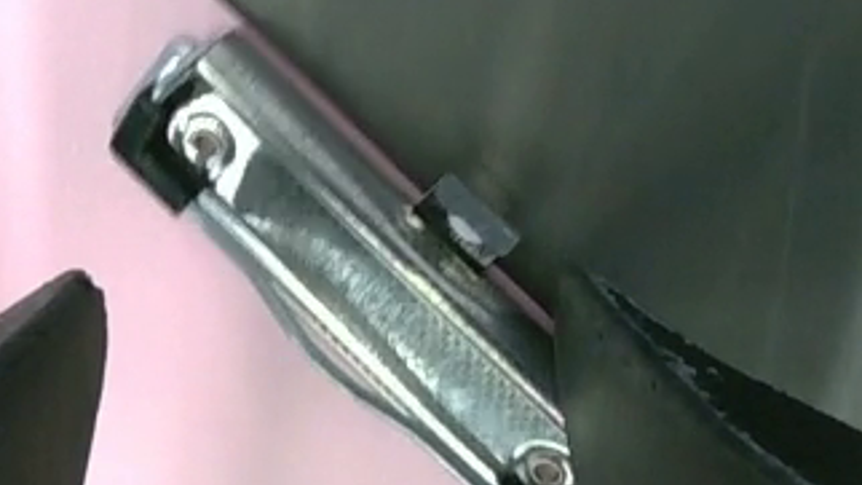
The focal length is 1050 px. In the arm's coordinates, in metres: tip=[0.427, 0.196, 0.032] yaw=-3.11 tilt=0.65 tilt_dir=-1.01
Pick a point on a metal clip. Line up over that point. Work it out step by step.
Metal clip: pixel (381, 277)
Spot straight below the gripper: (346, 272)
Offset right in the picture: about 0.006 m
Offset up in the picture: about 0.001 m
Picture right, in the arm's axes = (cos(yaw), sin(yaw)) = (cos(-3.11), sin(-3.11)) = (-1.000, -0.032)
Picture up, in the arm's axes = (-sin(yaw), cos(yaw)) = (0.032, -1.000)
Move = offset right * picture right + offset up * picture up = 0.006 * (-1.000, -0.032) + 0.001 * (0.032, -1.000) = (-0.006, -0.001) m
Goal = tip + move = (0.427, 0.196) + (-0.006, -0.001) = (0.421, 0.195) m
Distance to move = sqrt((-0.006)^2 + (-0.001)^2) = 0.006 m
Already lined up (within 0.02 m)? 0.006 < 0.02, so yes
